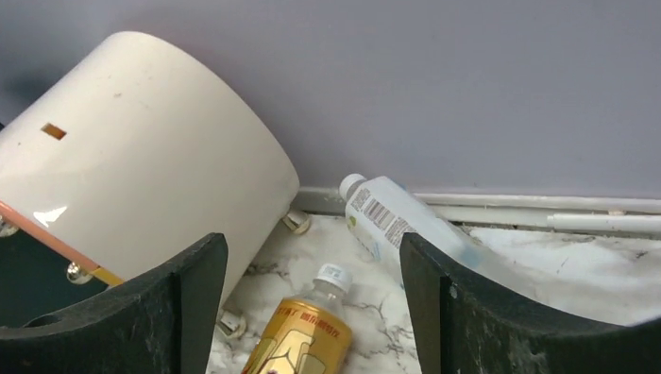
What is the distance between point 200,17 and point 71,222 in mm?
182

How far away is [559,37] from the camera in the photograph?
229 millimetres

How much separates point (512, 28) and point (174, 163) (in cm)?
24.4

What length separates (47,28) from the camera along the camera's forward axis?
424mm

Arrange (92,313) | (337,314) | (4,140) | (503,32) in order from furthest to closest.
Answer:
(337,314)
(4,140)
(503,32)
(92,313)

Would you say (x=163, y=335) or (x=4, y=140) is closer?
(x=163, y=335)

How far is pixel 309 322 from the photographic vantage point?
0.31 meters

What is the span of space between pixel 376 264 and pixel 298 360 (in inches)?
4.70

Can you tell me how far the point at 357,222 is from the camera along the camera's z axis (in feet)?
1.16

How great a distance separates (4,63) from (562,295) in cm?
68.4

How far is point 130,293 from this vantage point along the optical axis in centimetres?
8.9

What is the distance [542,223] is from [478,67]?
5.65 inches

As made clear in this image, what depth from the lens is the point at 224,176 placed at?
1.100 feet

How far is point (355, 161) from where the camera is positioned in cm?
41.4

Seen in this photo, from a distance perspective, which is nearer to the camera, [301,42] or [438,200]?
[301,42]

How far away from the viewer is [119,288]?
0.304 feet

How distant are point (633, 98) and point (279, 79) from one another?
256 millimetres

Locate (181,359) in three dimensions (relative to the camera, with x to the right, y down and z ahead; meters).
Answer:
(-0.037, 0.043, 0.101)

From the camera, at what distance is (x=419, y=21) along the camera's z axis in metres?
0.26

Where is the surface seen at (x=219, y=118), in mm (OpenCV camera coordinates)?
(-89, -55, 328)

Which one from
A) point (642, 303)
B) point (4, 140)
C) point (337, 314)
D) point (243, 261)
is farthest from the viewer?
point (243, 261)

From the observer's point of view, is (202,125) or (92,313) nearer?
(92,313)

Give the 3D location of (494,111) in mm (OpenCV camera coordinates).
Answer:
(117, -54, 293)
